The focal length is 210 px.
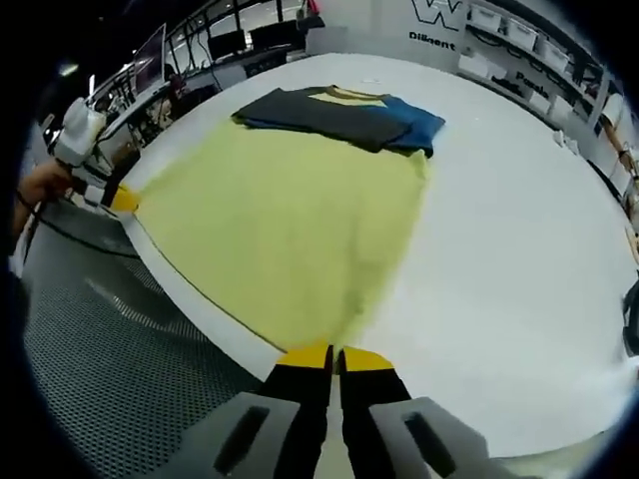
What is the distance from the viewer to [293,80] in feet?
1.401

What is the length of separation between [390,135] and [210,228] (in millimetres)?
239

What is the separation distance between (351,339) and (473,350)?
9.3 cm

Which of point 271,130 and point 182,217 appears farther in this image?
point 271,130

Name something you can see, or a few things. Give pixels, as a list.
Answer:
- floor [110,359]

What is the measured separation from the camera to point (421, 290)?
0.468ft

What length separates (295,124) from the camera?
25.9 centimetres

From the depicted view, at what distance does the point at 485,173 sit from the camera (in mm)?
208

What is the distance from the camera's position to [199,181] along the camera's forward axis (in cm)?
22.3

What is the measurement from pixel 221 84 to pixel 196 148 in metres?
2.298

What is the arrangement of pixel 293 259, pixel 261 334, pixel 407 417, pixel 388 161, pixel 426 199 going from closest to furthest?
pixel 407 417, pixel 261 334, pixel 293 259, pixel 426 199, pixel 388 161

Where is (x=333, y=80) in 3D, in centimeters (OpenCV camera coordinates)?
(0.9, -42.3, 40.1)

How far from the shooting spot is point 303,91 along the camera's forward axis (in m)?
0.349

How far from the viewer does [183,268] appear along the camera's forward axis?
0.535ft

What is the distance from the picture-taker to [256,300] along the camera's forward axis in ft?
0.479

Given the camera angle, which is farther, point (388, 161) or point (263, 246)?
point (388, 161)

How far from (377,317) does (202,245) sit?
16.6 cm

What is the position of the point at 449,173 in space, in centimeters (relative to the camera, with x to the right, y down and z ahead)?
(13.8, -8.9, 20.5)
